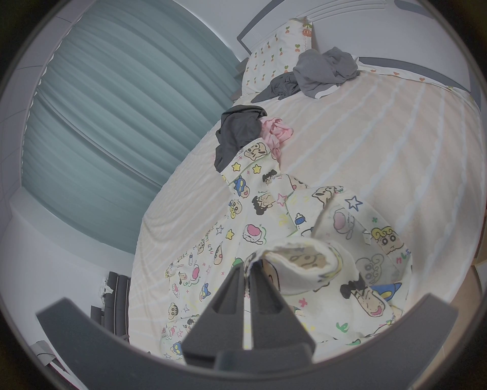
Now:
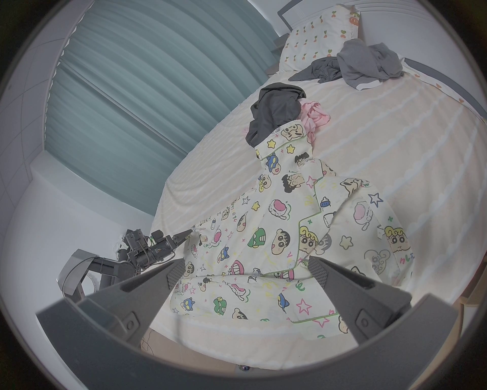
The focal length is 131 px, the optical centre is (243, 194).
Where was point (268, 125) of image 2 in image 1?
[232, 148]
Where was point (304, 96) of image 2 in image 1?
[265, 114]
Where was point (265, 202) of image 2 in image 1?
[238, 229]
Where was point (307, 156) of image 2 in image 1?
[274, 173]
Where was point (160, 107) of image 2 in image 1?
[131, 141]
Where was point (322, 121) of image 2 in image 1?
[285, 136]
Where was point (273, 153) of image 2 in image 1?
[239, 176]
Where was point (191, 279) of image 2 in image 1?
[176, 322]
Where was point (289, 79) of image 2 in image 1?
[251, 101]
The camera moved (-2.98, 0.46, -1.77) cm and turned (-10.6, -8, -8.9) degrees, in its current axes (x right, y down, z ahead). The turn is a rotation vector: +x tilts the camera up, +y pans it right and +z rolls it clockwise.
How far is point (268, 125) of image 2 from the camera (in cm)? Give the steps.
In image 1: (232, 148)
Lens distortion: too large to triangulate
Depth by eye ≈ 33.7 cm
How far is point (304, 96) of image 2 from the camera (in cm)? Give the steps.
In image 1: (265, 114)
Lens distortion: too large to triangulate
Depth by eye ≈ 34.2 cm
